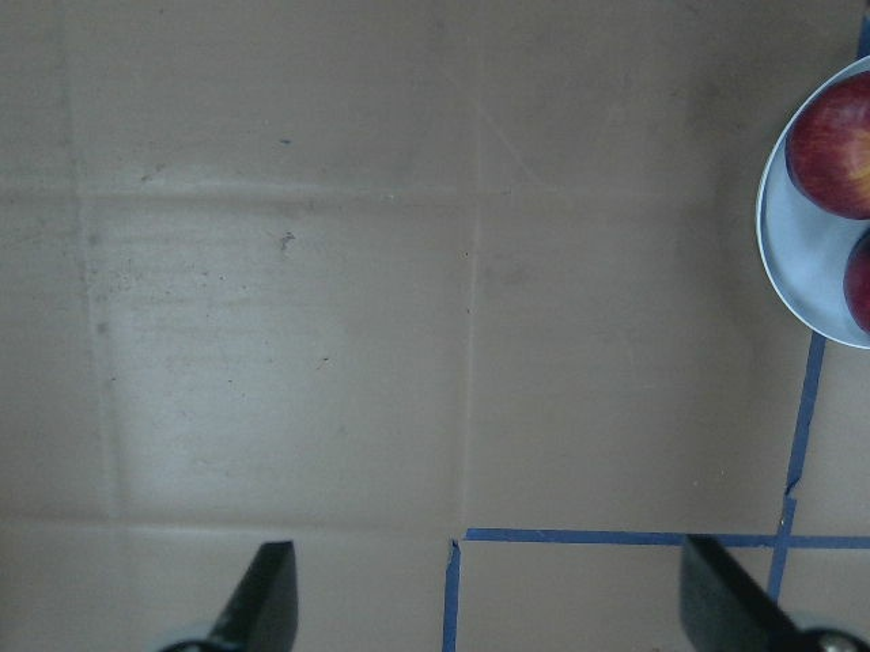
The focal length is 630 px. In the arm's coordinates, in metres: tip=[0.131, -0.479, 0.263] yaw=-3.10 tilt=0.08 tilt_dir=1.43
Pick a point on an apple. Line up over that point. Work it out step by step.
Apple: at (829, 136)
Where the gripper would land: (463, 344)
Error right in the picture ≈ 0.193 m
Error up in the picture ≈ 0.123 m
Picture right, in the arm's axes = (cos(yaw), sin(yaw)) = (cos(-3.10), sin(-3.10)) = (-0.999, -0.042)
Picture up, in the arm's axes = (-sin(yaw), cos(yaw)) = (0.042, -0.999)
Move = error right × picture right + error up × picture up = 0.193 × (-0.999, -0.042) + 0.123 × (0.042, -0.999) = (-0.188, -0.131) m
New position = tip + move = (0.131, -0.479) + (-0.188, -0.131) = (-0.057, -0.610) m
Distance to move = √((-0.188)² + (-0.131)²) = 0.229 m
Lined up before the move (within 0.02 m)? 0.229 ≥ 0.02, so no
